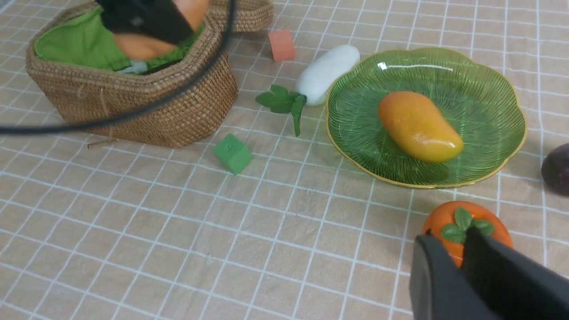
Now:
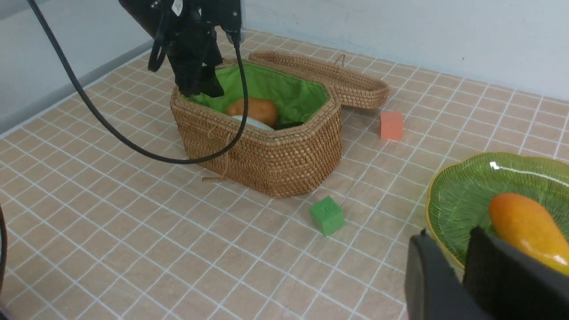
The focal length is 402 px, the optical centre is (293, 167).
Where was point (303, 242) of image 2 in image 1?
[215, 187]
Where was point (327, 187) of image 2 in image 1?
[229, 125]
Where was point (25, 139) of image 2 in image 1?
out of view
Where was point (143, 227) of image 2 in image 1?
[37, 213]
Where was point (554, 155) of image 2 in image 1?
[439, 44]
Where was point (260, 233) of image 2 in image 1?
[167, 188]
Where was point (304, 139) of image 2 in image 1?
[186, 77]
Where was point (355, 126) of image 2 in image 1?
[247, 53]
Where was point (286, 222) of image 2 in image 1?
[193, 171]
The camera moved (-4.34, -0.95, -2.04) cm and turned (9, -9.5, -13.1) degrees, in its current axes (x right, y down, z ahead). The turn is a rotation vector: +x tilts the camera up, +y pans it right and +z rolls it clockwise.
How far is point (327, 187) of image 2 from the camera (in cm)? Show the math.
In image 1: (229, 125)
Lens distortion: small
Without the rotation = (229, 125) rotated by (-9, 9.5, 13.1) degrees = (300, 182)
Disparity in x = 300 − 327 = -27 px
Pixels from centre = 300 − 293 = 7 px
Depth = (focal length × move right − pixels from centre × move ahead) ÷ disparity = (402 × (-4.34) − 7 × (-2.04)) ÷ (-27) = (-1744.68 − (-14.28)) ÷ (-27) = -1730.4 ÷ (-27) = 64.1 cm
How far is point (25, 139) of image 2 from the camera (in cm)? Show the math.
In image 1: out of view, so can't triangulate
Depth by eye ≈ 81.6 cm
